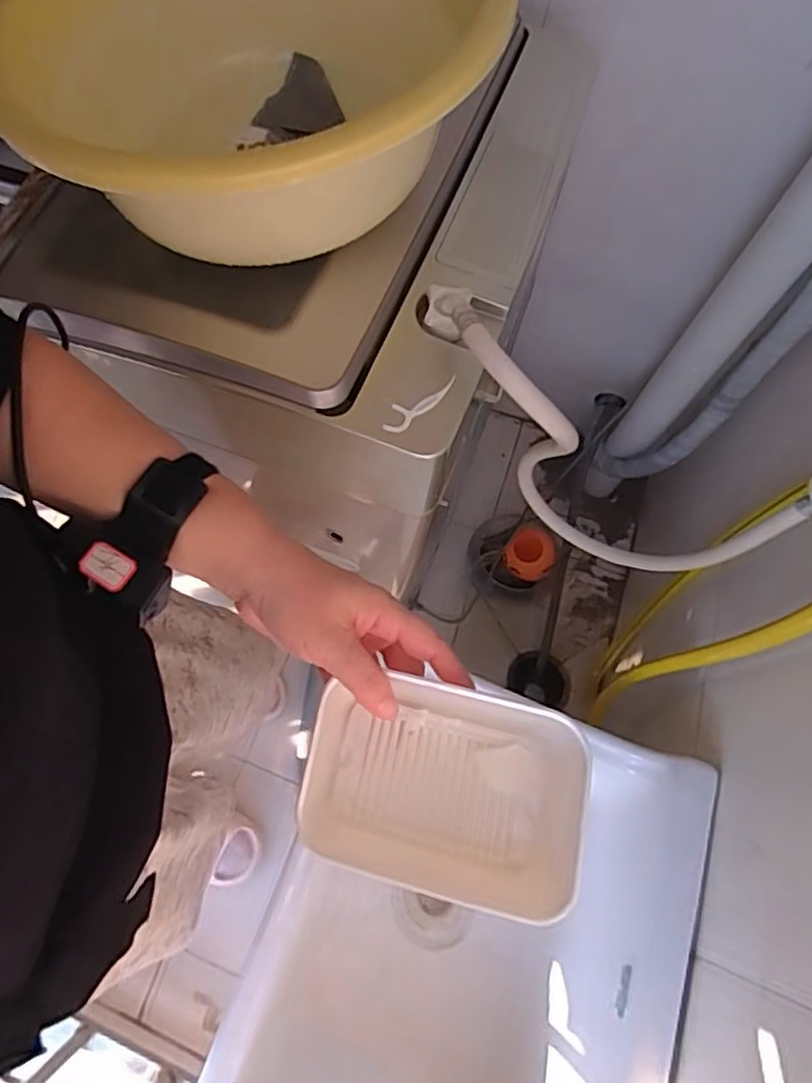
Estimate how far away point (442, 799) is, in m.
0.337
